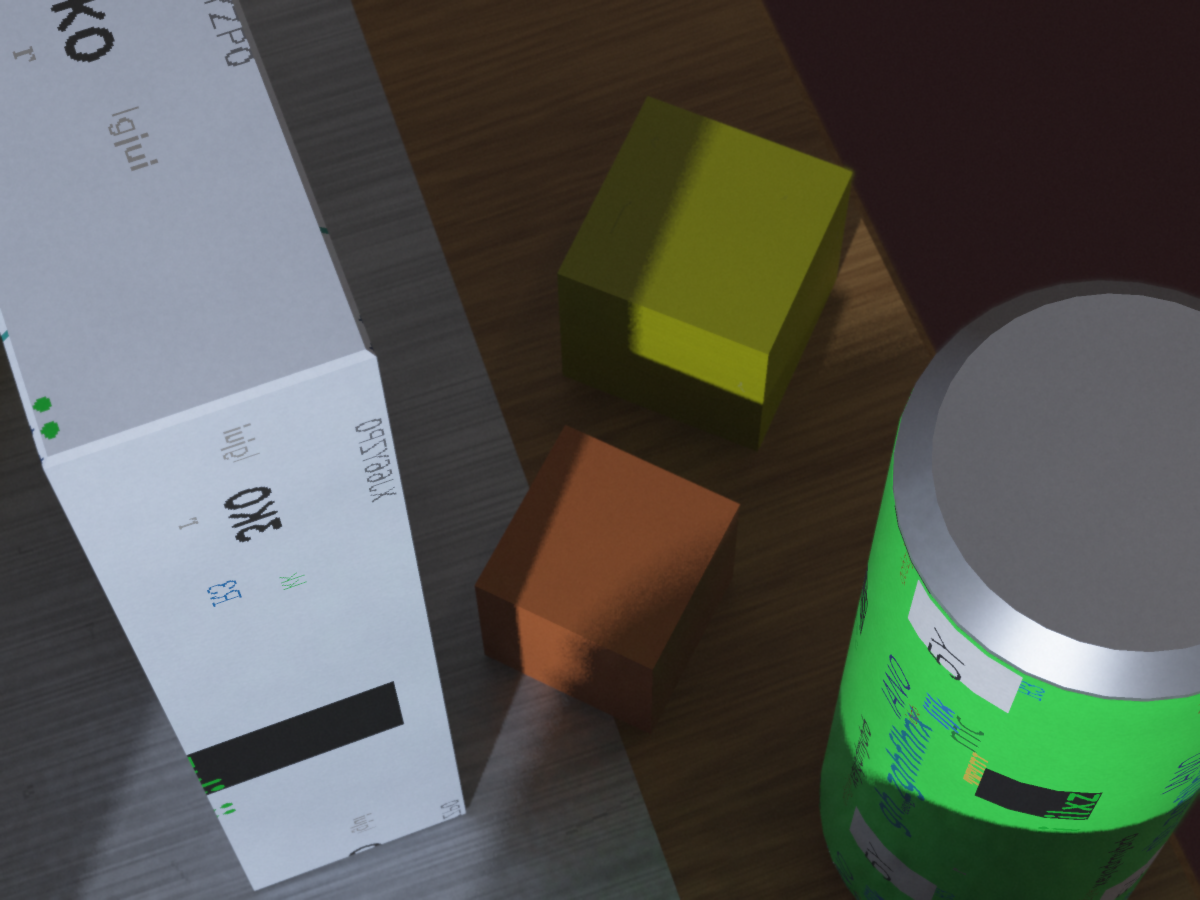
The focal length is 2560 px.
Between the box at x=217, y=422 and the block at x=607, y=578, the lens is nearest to the box.
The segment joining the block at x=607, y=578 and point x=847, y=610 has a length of 5cm.
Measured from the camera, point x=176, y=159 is 28cm away.
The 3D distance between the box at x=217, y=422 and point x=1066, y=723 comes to 10cm.
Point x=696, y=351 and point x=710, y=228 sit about 2cm from each other.
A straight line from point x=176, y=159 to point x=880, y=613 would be 10cm long.
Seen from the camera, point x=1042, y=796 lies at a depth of 32cm.
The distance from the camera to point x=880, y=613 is 32cm.
